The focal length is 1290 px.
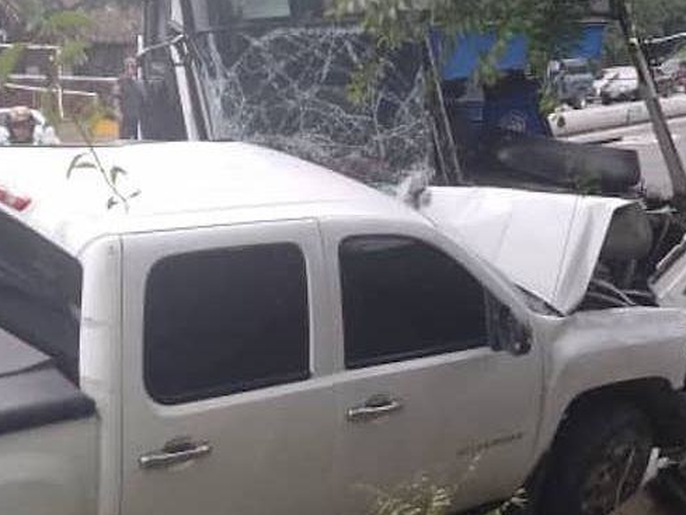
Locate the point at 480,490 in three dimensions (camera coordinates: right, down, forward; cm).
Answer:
(52, 88, 487)

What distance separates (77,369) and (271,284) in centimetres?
70

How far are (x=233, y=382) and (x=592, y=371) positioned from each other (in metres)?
1.75

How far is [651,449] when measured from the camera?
18.2 ft

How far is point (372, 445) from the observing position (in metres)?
4.36

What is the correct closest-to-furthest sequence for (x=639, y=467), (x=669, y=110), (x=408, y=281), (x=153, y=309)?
(x=153, y=309) → (x=408, y=281) → (x=639, y=467) → (x=669, y=110)

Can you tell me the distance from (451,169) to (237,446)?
436 cm

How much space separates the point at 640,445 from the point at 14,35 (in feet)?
14.5

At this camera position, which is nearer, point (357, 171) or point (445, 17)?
point (445, 17)

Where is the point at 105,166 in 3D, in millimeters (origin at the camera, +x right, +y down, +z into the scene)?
(-817, -316, 4514)

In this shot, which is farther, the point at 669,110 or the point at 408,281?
the point at 669,110

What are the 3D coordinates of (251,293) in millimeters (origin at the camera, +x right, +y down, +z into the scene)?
(-285, 114, 4098)

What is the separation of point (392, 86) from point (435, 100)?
289 millimetres

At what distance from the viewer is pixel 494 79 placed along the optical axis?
13.8 ft

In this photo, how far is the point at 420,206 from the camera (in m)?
6.33

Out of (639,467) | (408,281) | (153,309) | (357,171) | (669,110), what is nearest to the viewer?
(153,309)

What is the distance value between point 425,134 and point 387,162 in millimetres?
323

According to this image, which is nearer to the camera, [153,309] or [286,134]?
[153,309]

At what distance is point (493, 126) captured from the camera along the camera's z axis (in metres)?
8.62

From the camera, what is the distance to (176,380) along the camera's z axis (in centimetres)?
388

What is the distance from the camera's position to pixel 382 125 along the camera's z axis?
810 centimetres

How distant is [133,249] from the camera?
384cm

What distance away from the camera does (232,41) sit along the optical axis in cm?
843
